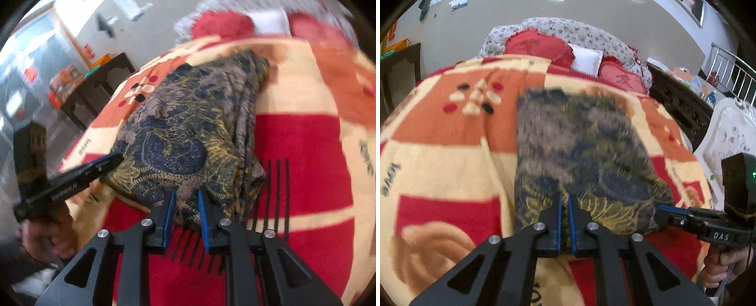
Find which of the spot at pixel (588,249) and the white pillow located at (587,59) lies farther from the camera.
The white pillow located at (587,59).
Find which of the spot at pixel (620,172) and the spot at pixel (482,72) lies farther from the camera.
The spot at pixel (482,72).
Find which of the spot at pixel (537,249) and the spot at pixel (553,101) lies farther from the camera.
The spot at pixel (553,101).
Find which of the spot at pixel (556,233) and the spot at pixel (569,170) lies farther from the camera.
The spot at pixel (569,170).
